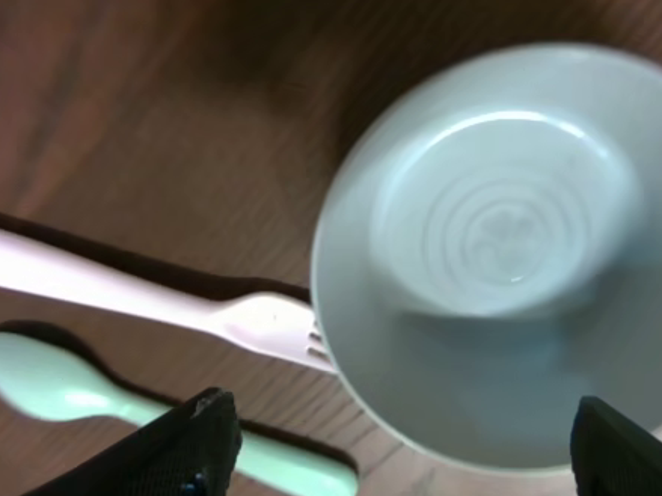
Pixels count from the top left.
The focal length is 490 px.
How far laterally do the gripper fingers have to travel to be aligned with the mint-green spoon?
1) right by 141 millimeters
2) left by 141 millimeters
2) left by 141 millimeters
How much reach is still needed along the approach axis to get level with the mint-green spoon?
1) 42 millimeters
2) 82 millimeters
2) 82 millimeters
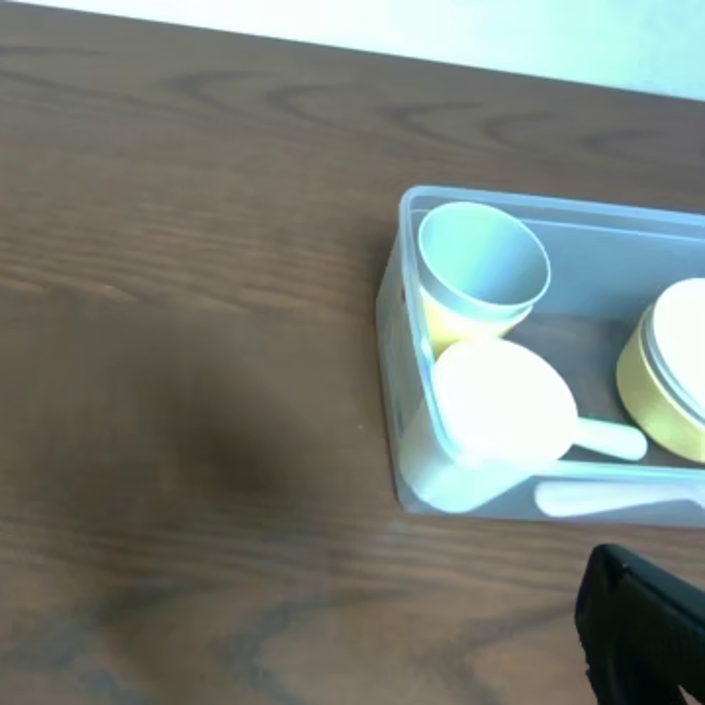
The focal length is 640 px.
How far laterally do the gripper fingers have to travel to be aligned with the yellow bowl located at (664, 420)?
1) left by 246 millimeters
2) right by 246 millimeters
2) right by 246 millimeters
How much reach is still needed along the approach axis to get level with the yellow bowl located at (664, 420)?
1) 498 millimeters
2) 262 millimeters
2) 262 millimeters
